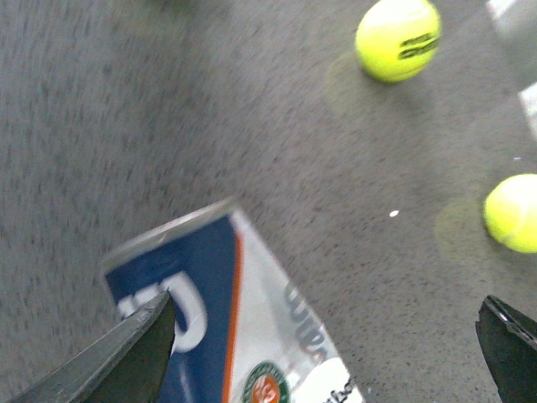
Please estimate how far the ball at x=531, y=211 lies ahead of the gripper tips along its pointing axis.
18 centimetres.
What's the sideways correction so the jaws line up with the ball at x=531, y=211?
19 centimetres to the right.
